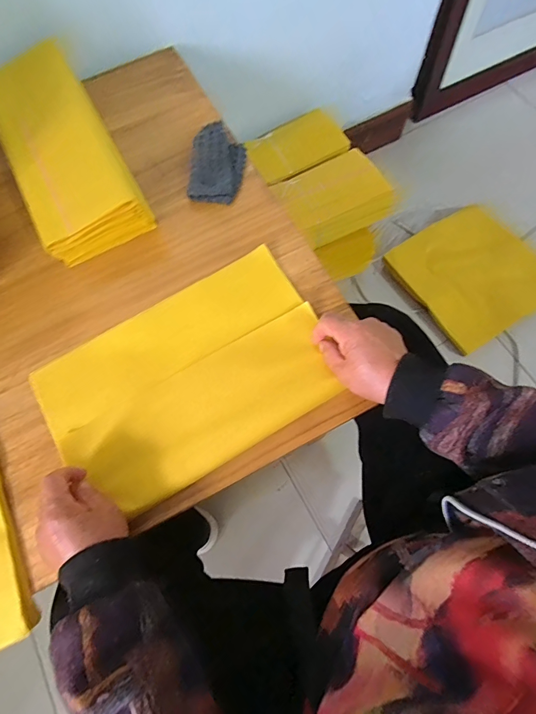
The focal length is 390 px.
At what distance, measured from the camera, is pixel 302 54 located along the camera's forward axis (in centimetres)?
103.1

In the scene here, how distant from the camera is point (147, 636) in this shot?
30.0 cm

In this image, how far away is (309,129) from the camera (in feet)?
2.645

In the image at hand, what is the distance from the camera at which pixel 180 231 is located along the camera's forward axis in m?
0.515

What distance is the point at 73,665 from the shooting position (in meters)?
0.272

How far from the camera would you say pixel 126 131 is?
59.2 centimetres

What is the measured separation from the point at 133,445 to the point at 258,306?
0.674 feet

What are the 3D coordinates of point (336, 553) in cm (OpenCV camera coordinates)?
(13.4, 38.6, 75.7)

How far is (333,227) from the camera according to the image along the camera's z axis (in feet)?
2.530

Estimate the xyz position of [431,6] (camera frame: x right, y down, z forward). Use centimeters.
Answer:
(35.1, -75.0, 82.7)

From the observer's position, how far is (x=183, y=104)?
23.26 inches

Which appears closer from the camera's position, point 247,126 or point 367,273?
point 367,273

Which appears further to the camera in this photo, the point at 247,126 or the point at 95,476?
the point at 247,126

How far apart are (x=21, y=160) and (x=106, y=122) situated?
177 mm

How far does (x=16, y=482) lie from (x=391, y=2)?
1.167m

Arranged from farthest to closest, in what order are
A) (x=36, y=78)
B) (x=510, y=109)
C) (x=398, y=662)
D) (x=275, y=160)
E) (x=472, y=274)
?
(x=510, y=109), (x=472, y=274), (x=275, y=160), (x=36, y=78), (x=398, y=662)

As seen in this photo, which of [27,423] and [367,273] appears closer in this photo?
[27,423]

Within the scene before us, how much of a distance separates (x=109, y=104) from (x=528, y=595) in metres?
0.777

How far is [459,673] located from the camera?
0.222 metres

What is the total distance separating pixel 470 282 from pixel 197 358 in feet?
2.558

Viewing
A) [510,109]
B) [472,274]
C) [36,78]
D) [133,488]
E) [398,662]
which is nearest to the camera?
[398,662]

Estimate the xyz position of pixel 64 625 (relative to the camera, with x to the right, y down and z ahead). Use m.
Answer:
(-0.155, 0.204, 0.294)

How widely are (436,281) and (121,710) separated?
0.939 metres
